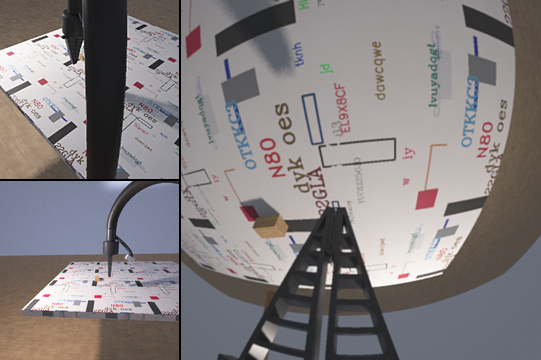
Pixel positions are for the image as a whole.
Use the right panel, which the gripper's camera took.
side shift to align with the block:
0.090 m to the left.
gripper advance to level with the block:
0.037 m.
